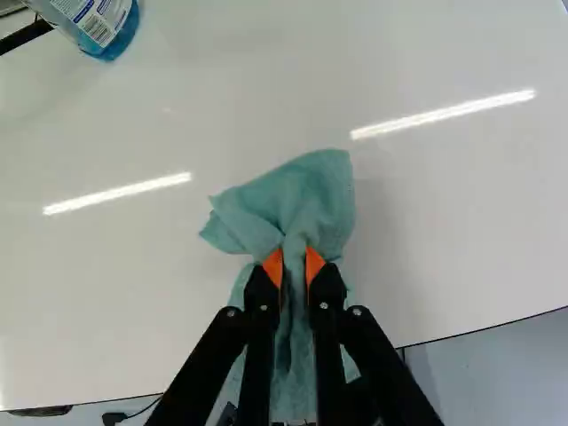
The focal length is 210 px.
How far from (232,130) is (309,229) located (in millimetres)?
216

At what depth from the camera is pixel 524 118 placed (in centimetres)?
25.1

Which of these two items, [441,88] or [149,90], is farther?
[149,90]

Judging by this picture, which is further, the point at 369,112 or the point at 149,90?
the point at 149,90

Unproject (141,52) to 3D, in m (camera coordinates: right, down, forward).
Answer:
(-0.227, -0.255, 0.312)

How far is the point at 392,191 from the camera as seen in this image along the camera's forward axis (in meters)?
0.261

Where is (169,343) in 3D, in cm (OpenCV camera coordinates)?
(-15.5, 15.6, 26.7)

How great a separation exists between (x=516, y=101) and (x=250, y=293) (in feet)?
1.261

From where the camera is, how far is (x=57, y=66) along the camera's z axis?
32.6cm

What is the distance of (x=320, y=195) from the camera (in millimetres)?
148

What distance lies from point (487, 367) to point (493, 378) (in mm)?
53

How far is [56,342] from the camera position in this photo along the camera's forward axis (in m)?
0.286

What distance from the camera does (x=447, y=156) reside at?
0.258 m

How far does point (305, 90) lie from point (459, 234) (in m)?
0.266

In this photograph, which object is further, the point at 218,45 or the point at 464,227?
the point at 218,45

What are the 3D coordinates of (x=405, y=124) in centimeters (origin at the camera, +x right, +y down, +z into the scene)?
(14.4, -12.2, 26.6)

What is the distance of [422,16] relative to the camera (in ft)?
0.900

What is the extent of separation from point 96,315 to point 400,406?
1.234 feet

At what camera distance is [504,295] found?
0.239 m

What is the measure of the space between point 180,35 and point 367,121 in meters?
0.304

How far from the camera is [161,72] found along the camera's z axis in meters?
0.306
